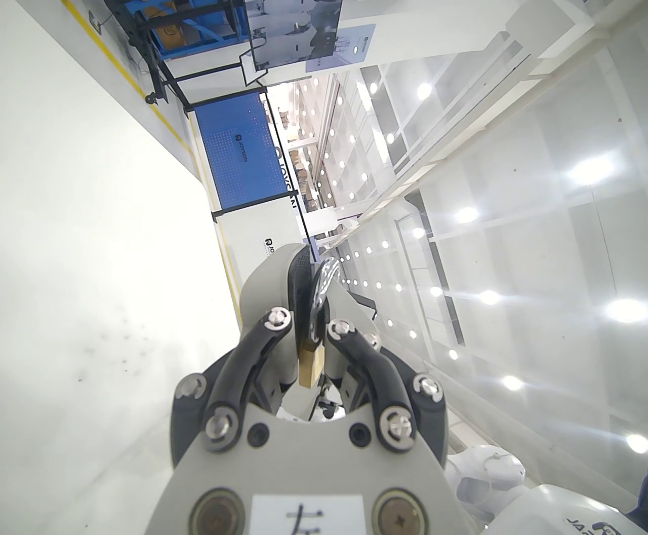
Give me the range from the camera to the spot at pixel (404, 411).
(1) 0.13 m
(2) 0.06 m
2
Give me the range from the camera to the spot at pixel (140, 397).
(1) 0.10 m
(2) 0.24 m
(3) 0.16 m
2
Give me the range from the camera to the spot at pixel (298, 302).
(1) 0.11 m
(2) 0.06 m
1
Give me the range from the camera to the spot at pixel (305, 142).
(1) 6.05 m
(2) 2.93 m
1
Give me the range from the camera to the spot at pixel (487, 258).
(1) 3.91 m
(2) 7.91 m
1
